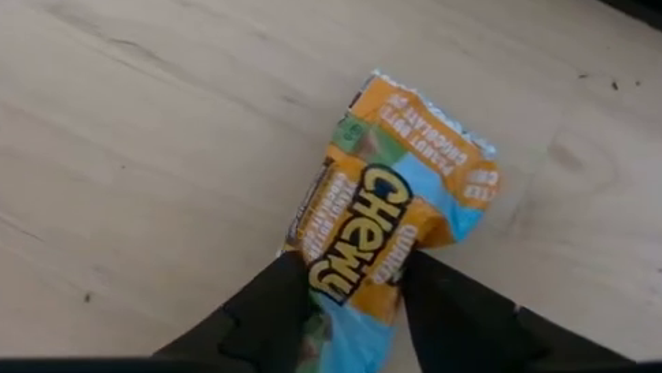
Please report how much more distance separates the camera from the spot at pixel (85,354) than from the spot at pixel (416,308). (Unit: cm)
2.5
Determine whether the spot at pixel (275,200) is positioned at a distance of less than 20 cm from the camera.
Yes.
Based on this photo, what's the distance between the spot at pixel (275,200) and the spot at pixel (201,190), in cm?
2.0
